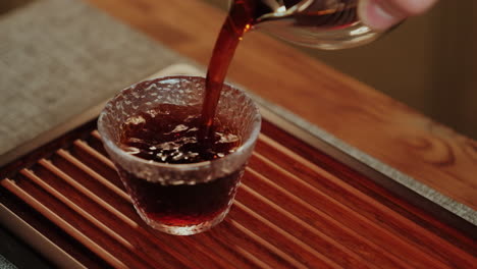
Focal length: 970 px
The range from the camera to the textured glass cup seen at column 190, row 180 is 38.3 centimetres.
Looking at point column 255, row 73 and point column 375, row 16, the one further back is point column 255, row 73.
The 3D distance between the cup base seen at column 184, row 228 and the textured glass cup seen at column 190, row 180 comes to 3.1 centimetres.
